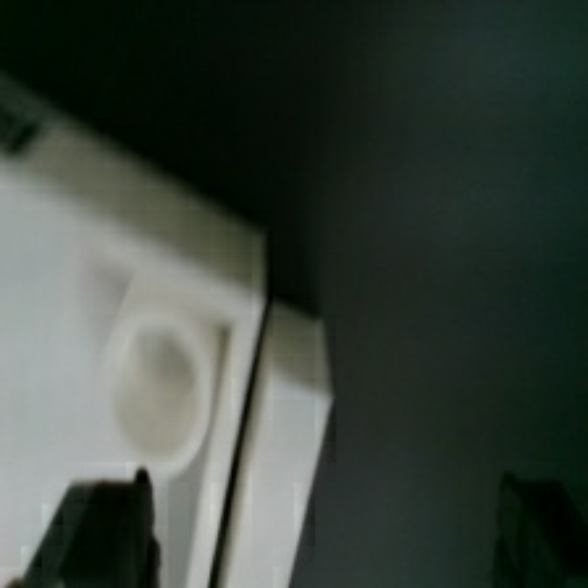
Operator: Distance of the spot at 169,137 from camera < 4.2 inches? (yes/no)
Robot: no
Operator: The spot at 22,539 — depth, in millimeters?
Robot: 177 millimeters from the camera.
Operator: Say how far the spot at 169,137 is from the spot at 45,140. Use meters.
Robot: roughly 0.039 meters
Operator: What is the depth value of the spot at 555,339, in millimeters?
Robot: Close to 173 millimeters.
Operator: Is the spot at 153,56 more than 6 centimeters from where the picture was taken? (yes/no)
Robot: yes
